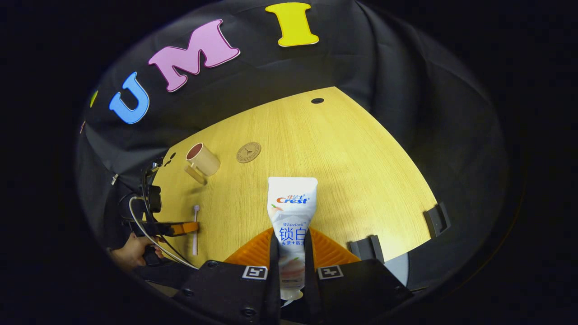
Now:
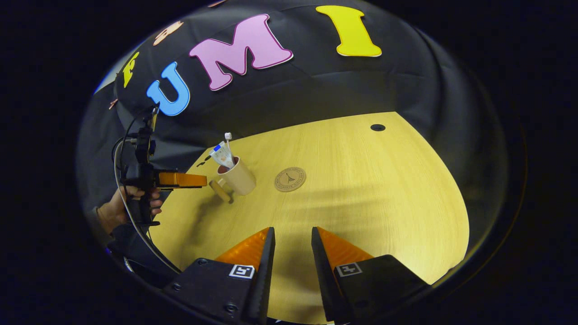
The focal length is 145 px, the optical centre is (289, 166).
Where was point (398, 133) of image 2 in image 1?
[336, 103]
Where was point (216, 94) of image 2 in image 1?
[173, 95]
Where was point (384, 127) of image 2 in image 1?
[323, 100]
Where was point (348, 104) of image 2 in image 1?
[290, 86]
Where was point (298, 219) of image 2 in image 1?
[261, 181]
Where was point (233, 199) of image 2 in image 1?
[206, 180]
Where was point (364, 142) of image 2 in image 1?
[306, 114]
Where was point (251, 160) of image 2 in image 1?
[213, 144]
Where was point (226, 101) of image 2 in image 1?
[182, 100]
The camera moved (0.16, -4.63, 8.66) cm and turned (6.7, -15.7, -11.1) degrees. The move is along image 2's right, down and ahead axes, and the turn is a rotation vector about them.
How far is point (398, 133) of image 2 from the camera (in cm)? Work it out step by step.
In image 1: (336, 103)
Lens distortion: too large to triangulate
Estimated depth ≈ 35.5 cm
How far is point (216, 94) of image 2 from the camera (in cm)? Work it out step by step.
In image 1: (173, 95)
Lens distortion: too large to triangulate
Estimated depth ≈ 49.6 cm
